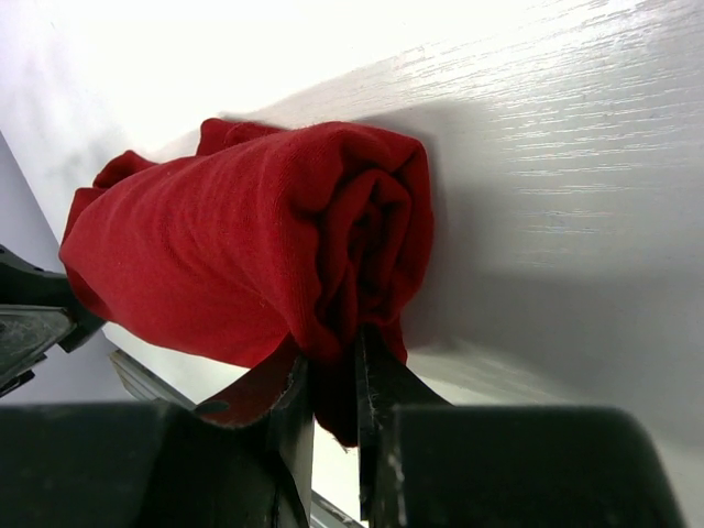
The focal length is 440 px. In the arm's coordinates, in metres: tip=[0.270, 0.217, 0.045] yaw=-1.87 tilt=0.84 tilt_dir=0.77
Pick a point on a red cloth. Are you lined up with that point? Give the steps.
Red cloth: pixel (250, 241)
Going straight down, the gripper lands at: (378, 299)
Gap right in the picture ≈ -0.004 m
Gap up in the picture ≈ 0.040 m
Picture right, in the arm's axes = (cos(yaw), sin(yaw)) = (cos(-1.87), sin(-1.87)) = (-0.295, -0.956)
Picture up, in the arm's axes = (-sin(yaw), cos(yaw)) = (0.956, -0.295)
Move = gap right × picture right + gap up × picture up = -0.004 × (-0.295, -0.956) + 0.040 × (0.956, -0.295) = (0.039, -0.008) m
Goal = tip + move = (0.270, 0.217) + (0.039, -0.008) = (0.309, 0.209) m
Length of the move = √(0.039² + (-0.008)²) = 0.040 m
Lined up (within 0.02 m)? 0.040 ≥ 0.02, so no
